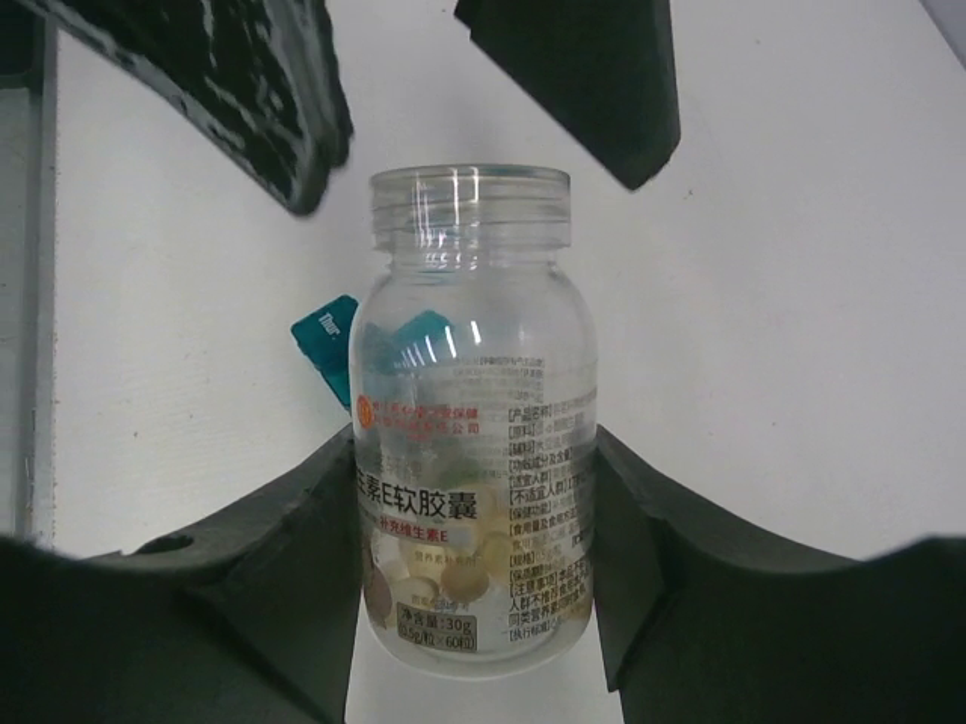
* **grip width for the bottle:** 4.7 cm
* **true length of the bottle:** 9.2 cm
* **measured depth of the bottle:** 10.0 cm
